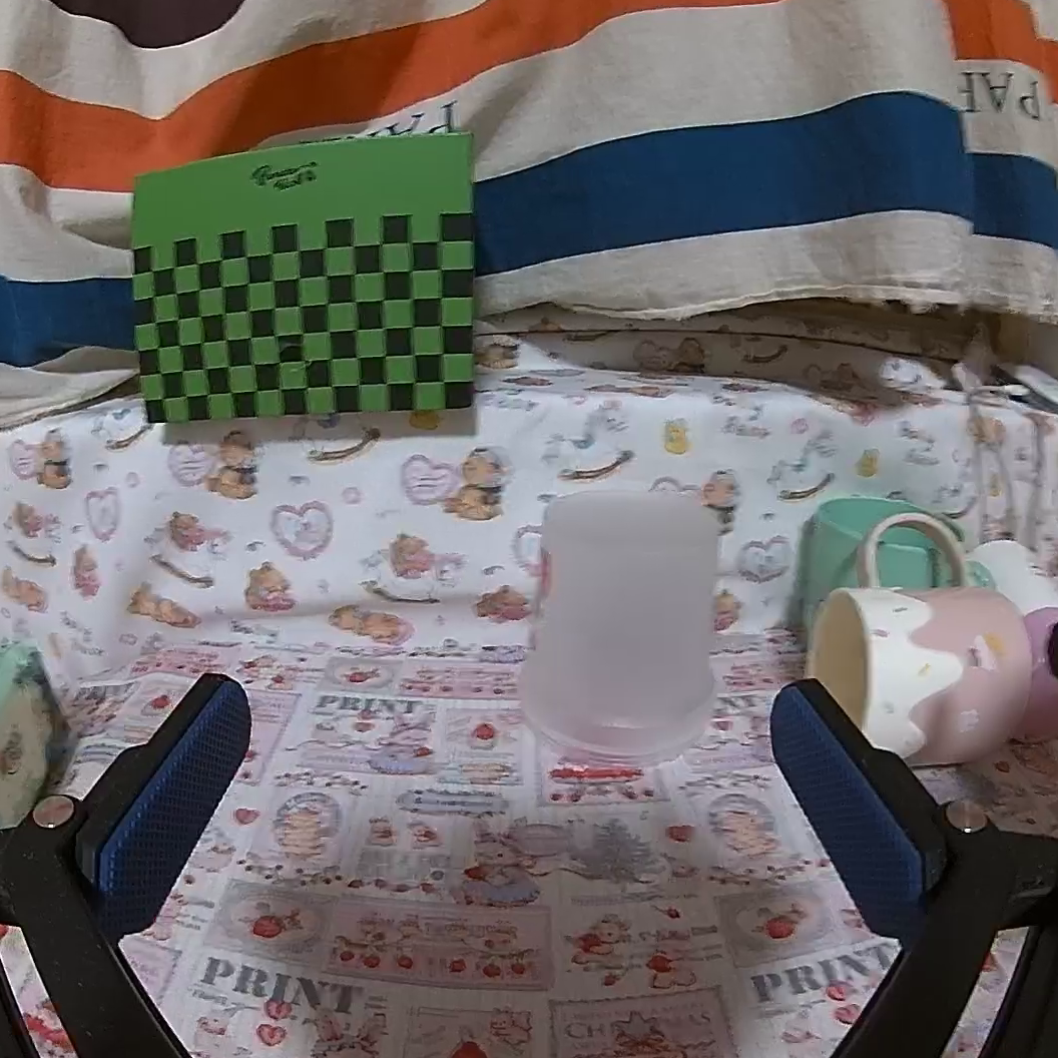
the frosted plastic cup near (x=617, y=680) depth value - 9.7 in
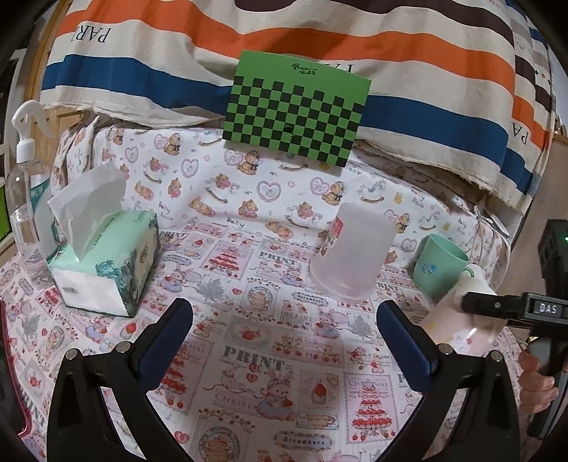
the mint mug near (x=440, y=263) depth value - 11.1 in
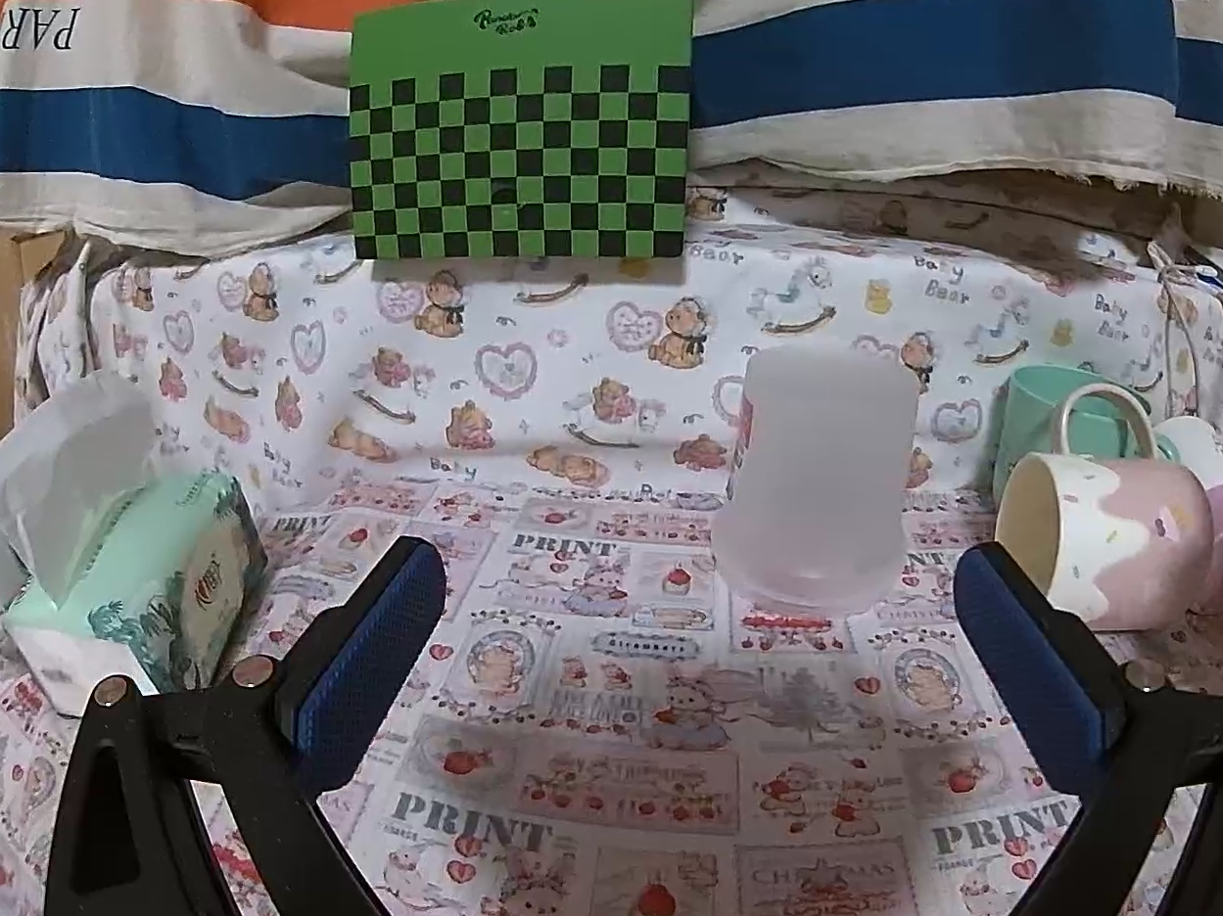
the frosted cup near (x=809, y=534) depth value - 9.7 in
